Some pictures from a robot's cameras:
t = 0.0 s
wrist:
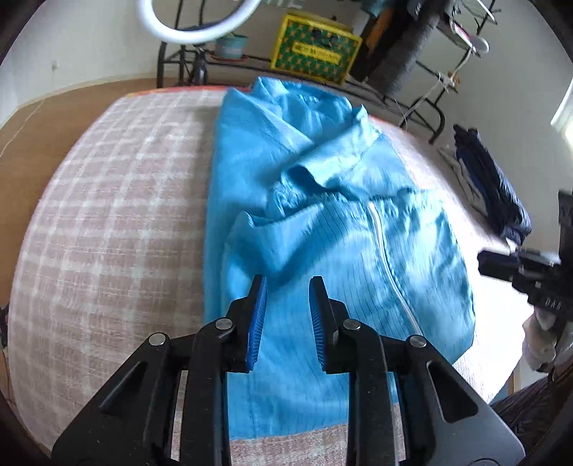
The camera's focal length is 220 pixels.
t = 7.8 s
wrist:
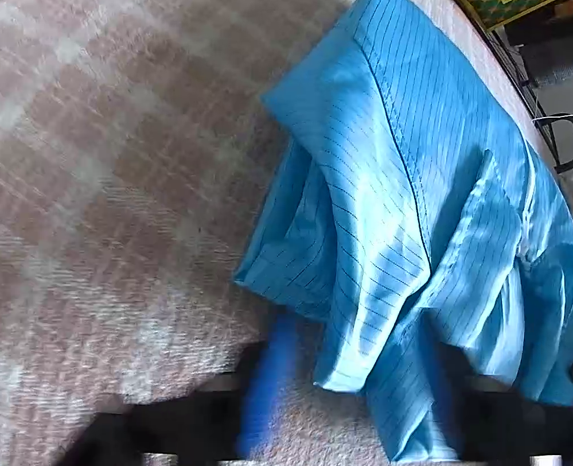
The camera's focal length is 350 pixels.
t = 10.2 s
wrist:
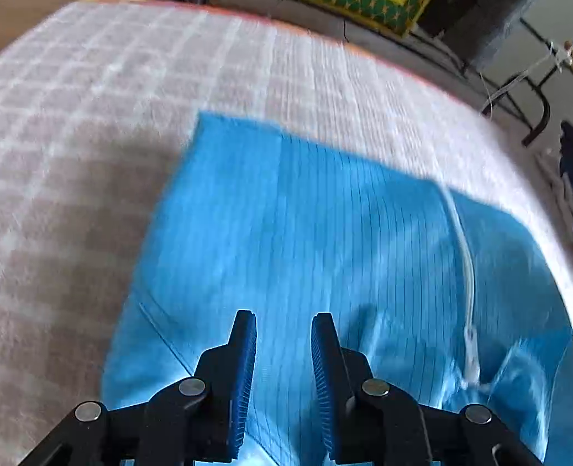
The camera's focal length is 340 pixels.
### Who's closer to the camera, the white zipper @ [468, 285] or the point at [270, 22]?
the white zipper @ [468, 285]

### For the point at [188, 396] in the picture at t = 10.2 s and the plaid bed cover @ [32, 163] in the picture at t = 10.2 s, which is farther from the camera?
the plaid bed cover @ [32, 163] in the picture at t = 10.2 s

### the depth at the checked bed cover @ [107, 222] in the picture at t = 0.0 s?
18.1 centimetres

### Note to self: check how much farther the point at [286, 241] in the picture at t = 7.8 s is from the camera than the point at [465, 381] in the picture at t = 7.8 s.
6.3 centimetres

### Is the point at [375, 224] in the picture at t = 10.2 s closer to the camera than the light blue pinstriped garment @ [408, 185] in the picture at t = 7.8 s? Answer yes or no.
no

